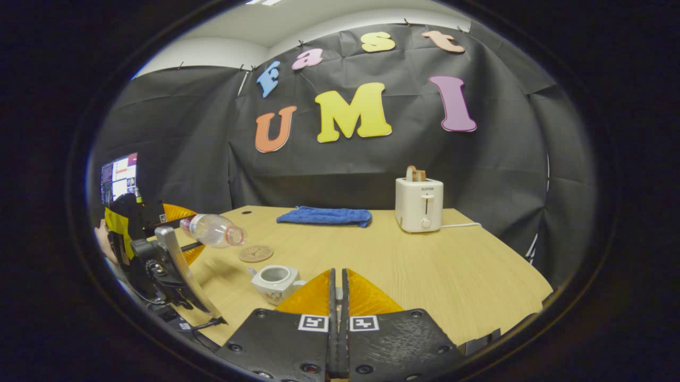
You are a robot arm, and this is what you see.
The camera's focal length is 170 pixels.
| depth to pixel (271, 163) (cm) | 90.7 |
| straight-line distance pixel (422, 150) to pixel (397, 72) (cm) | 46.1 |
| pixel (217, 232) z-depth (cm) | 18.5 |
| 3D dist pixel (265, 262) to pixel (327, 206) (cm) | 49.8 |
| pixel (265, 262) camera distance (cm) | 32.6 |
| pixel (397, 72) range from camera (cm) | 56.3 |
